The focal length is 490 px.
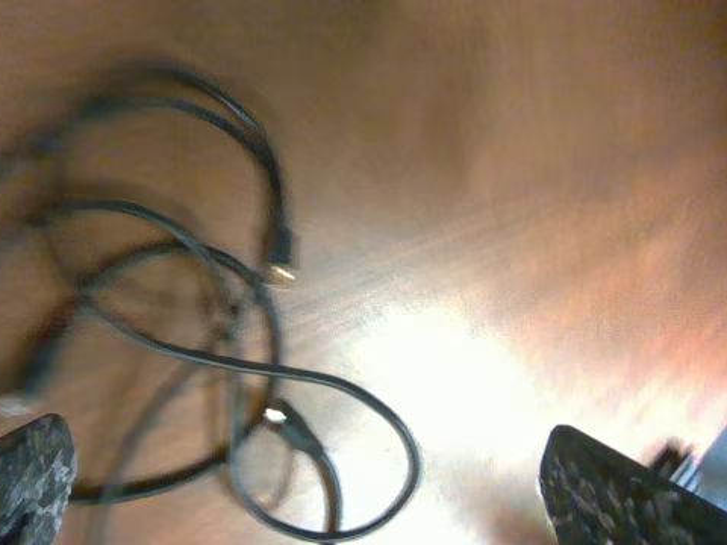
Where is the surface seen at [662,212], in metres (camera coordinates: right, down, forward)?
(0.326, -0.066, 0.569)

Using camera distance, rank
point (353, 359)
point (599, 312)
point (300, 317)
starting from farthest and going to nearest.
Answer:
point (599, 312) > point (353, 359) > point (300, 317)

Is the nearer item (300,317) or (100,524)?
(100,524)

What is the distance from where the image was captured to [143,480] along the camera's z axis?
23.6 centimetres

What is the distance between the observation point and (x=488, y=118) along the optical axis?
386mm

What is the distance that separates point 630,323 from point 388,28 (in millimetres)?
399

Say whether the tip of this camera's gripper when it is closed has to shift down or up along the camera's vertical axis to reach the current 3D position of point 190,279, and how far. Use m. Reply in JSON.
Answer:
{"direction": "up", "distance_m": 0.030}

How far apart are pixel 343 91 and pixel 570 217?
0.260 m

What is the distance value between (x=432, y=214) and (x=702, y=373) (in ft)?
1.678

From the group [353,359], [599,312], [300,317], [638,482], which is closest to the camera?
[638,482]

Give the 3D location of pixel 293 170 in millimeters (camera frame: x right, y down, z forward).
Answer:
(-41, -59, 283)

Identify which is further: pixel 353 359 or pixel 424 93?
pixel 424 93

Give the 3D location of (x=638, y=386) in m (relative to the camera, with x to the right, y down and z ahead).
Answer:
(0.293, 0.123, 0.552)

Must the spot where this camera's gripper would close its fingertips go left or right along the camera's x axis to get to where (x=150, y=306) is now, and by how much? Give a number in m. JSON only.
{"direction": "left", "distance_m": 0.096}

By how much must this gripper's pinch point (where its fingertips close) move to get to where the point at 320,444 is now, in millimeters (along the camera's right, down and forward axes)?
(-17, 71, 205)

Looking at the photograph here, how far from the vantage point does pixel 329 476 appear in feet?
1.007

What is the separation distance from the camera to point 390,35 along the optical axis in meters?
0.323

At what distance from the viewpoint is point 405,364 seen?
34.2 centimetres

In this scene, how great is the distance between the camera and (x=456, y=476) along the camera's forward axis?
379mm

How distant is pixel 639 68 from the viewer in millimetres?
528

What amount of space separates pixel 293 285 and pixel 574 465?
0.213 metres

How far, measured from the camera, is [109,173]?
8.74 inches

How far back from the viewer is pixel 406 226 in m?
0.339

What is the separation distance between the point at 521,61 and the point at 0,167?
1.229 feet

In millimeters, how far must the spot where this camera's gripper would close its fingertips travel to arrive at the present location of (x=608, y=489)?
50

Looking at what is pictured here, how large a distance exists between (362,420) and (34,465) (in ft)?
0.852

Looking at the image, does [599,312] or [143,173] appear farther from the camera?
[599,312]
